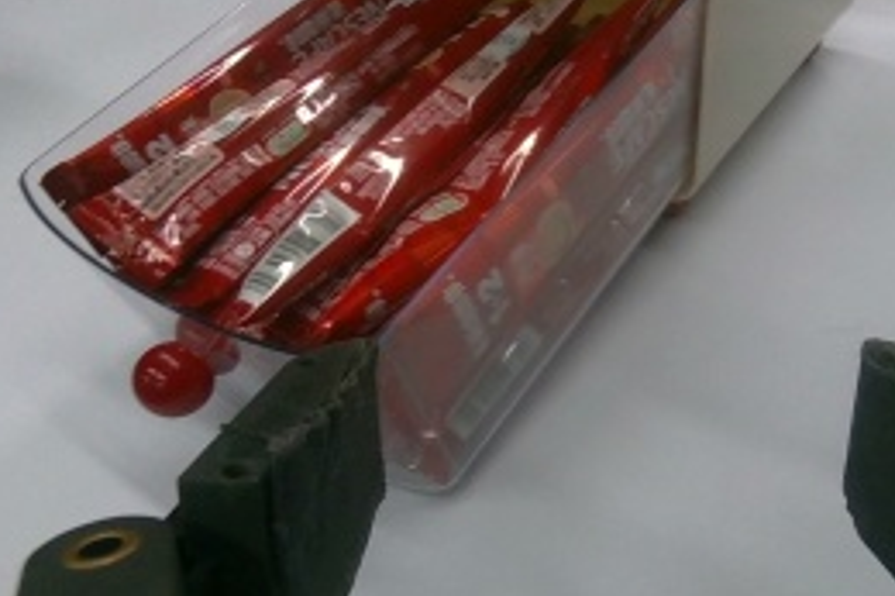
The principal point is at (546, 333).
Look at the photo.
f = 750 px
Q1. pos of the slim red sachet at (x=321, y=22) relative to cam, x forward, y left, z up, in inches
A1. (8.7, 2.6, 3.6)

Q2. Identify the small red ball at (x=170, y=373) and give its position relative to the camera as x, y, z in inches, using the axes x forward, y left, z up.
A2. (6.5, 3.3, -0.3)

